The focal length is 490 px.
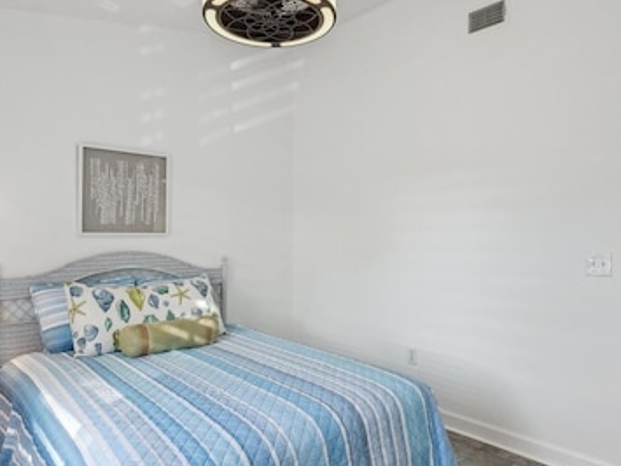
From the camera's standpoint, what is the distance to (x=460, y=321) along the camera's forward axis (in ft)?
10.0

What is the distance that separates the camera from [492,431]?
113 inches

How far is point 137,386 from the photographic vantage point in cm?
214

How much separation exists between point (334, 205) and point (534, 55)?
1815mm

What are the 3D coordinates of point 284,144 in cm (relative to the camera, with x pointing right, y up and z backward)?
(-22, 77, -427)

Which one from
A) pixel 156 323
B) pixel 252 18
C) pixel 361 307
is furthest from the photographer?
pixel 361 307

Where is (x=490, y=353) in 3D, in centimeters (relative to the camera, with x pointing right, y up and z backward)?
(111, -74, -291)

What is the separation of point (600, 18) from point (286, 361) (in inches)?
94.5

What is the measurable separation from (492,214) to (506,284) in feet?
1.41

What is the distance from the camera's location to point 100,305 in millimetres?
2893

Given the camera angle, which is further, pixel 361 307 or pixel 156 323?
pixel 361 307

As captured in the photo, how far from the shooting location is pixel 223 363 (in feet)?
8.09

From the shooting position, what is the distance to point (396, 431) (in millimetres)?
1945

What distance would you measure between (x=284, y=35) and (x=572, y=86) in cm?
158

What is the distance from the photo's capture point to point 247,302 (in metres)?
4.05

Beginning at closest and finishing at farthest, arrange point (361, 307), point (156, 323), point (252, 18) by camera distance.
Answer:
1. point (252, 18)
2. point (156, 323)
3. point (361, 307)

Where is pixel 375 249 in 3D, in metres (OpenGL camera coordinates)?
(0.49, -0.13, -3.61)

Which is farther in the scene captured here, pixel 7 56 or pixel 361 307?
pixel 361 307

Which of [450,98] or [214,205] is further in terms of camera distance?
[214,205]

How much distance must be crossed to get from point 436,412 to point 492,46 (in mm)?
2162

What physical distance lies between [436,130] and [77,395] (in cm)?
253

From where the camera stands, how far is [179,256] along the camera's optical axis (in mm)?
3677

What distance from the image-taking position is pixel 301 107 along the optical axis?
13.9ft
